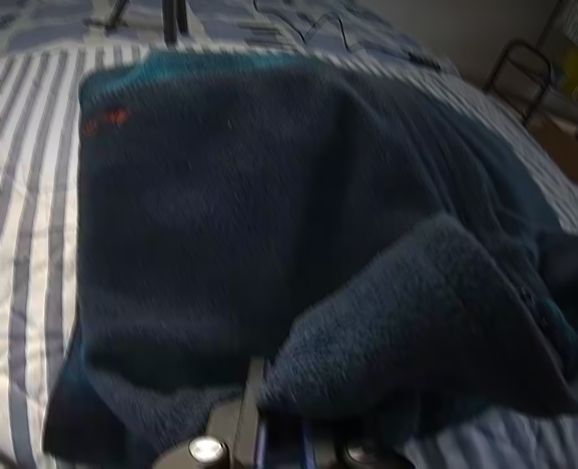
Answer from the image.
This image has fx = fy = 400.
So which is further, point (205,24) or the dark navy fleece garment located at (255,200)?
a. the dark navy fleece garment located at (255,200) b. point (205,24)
b.
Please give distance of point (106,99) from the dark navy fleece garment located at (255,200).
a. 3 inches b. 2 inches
a.
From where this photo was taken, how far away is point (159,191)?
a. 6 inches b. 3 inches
a.
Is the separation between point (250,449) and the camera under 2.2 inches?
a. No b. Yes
a.
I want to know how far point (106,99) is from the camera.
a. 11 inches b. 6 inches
b.
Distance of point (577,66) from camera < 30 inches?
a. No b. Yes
a.
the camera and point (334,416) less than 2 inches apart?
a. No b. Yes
a.
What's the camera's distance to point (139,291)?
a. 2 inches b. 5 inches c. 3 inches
b.
